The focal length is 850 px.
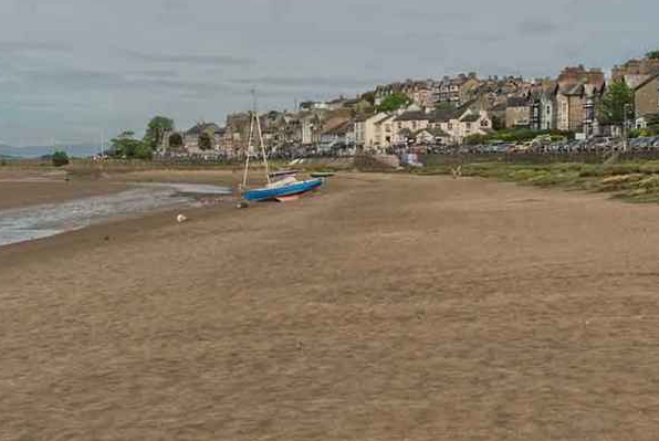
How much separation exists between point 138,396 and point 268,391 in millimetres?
1269

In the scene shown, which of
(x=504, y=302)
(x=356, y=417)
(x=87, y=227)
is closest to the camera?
(x=356, y=417)

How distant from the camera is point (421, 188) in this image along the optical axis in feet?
198

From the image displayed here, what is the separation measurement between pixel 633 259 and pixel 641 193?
18962mm

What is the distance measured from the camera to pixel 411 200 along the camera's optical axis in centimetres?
4431

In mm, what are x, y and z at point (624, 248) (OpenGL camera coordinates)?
(5914, -555, -16829)

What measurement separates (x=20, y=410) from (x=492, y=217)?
21.5 m

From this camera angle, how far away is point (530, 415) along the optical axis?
689 centimetres

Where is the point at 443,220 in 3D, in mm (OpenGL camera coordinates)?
(3816, 1, -28046)

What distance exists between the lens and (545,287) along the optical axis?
42.6ft

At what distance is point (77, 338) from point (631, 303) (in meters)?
7.45

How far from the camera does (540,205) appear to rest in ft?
107

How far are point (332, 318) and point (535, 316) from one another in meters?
2.77

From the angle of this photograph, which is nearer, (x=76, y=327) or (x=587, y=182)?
(x=76, y=327)

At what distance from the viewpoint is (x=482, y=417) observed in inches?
273

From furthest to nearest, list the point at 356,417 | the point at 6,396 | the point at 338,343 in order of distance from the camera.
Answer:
the point at 338,343
the point at 6,396
the point at 356,417

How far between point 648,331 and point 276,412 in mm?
4690

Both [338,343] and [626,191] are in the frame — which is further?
[626,191]

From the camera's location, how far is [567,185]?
4907 centimetres

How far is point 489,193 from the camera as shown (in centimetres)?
4653

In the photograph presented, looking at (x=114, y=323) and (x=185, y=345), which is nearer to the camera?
(x=185, y=345)

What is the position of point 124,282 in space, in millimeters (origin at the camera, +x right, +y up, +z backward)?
(-4073, -1229, -17059)

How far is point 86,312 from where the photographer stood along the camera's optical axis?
13.7 meters
